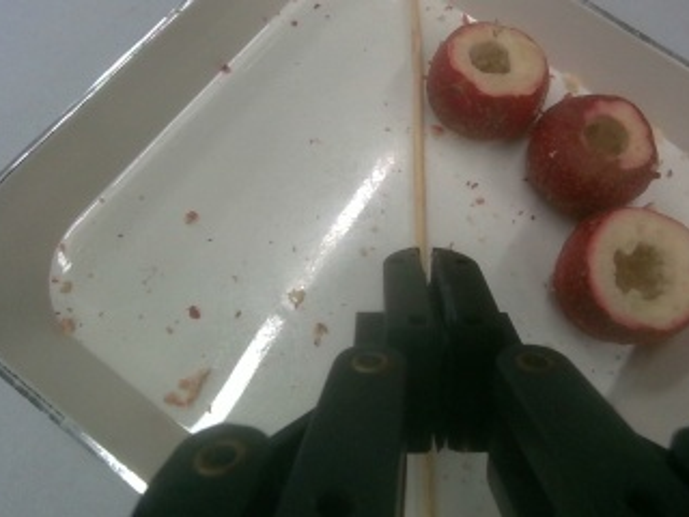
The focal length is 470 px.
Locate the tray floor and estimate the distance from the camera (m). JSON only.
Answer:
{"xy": [188, 388], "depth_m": 0.109}

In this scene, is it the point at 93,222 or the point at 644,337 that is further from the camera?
the point at 93,222

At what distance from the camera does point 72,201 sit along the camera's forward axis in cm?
11.7

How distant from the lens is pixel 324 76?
0.425ft

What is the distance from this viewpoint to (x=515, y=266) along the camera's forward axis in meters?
0.114

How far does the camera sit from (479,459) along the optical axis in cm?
10.3

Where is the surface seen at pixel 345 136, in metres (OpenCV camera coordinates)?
(0.001, -0.032, 0.125)

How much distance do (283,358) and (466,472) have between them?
4.9cm

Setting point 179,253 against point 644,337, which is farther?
point 179,253

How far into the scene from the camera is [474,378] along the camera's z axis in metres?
0.073

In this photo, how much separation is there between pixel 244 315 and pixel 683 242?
0.101 m

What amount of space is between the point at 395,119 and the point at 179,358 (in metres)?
0.081

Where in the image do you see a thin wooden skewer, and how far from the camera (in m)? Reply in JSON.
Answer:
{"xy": [420, 138], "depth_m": 0.124}

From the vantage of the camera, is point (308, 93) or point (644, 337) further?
point (308, 93)

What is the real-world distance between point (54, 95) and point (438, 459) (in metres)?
0.138

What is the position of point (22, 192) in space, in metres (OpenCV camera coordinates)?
(-0.071, -0.015, 0.109)

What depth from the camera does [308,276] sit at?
0.115 metres

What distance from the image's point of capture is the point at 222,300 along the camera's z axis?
11.4 centimetres

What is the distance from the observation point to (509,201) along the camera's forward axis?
0.119 m
